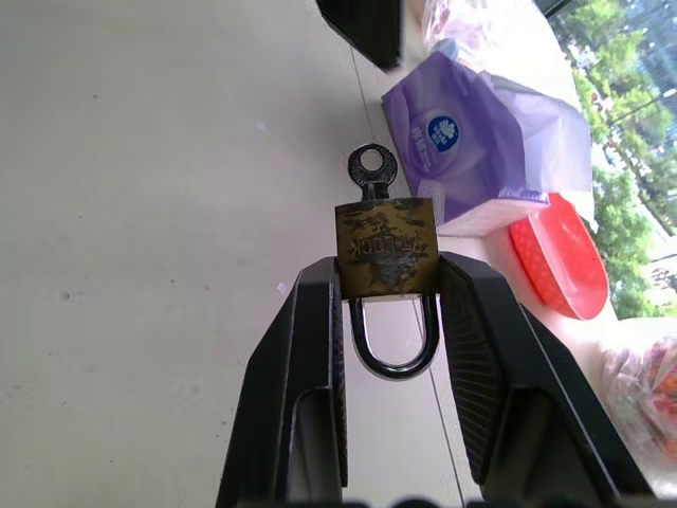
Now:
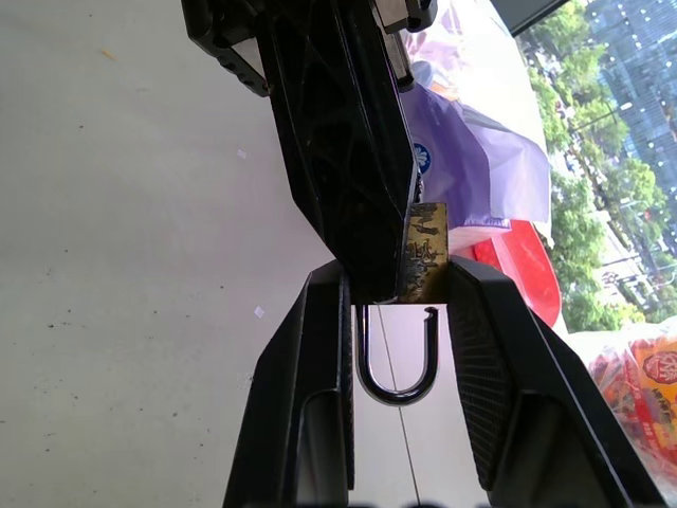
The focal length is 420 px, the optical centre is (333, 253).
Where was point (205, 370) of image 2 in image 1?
[229, 347]
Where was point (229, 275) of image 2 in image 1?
[252, 252]
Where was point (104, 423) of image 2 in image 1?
[124, 394]
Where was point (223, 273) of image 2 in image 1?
[246, 250]
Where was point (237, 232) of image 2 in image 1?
[260, 210]
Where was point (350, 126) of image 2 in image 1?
moved
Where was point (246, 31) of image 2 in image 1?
moved
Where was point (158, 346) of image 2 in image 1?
[179, 319]
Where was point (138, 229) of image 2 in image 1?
[158, 203]
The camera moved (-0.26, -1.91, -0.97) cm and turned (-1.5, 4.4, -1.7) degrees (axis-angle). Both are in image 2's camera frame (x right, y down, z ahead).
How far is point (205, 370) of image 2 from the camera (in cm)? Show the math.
Same point in image 1: (229, 347)
Lens distortion: small
With the camera's turn undone = (229, 347) rotated by (1.5, -4.4, 1.7) degrees = (192, 334)
Shift in y = 334 - 370 = -36 px
Pixels from centre = 334 - 253 = 81 px
Depth = (focal length * move down - pixels from centre * move ahead) / shift = (420 * (-1.91) - 81 * (-0.97)) / (-36) = (-802.2 - (-78.57)) / (-36) = -723.63 / (-36) = 20.1 cm
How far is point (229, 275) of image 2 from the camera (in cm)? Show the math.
Same point in image 1: (252, 252)
Lens distortion: small
With the camera's turn undone = (252, 252) rotated by (1.5, -4.4, 1.7) degrees = (218, 238)
Shift in y = 238 - 275 = -37 px
Pixels from centre = 238 - 253 = -15 px
Depth = (focal length * move down - pixels from centre * move ahead) / shift = (420 * (-1.91) - (-15) * (-0.97)) / (-37) = (-802.2 - 14.55) / (-37) = -816.75 / (-37) = 22.1 cm
